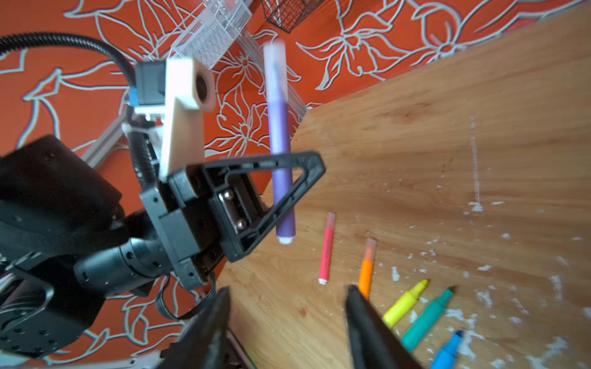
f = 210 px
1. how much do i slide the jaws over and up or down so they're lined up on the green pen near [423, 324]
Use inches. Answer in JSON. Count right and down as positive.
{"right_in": 6.3, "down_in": 6.6}
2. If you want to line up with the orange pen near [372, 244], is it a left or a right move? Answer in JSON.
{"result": "right"}
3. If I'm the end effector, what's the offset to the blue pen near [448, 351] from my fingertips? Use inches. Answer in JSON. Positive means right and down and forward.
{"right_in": 6.7, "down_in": 6.5, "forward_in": 2.4}
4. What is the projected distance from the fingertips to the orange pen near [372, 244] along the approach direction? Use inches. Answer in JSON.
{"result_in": 8.1}
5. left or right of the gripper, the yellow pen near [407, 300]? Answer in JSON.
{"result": "right"}
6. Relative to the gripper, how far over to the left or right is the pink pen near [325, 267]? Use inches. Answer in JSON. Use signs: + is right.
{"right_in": 2.5}
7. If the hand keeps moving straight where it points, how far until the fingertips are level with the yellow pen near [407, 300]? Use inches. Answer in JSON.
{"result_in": 4.6}
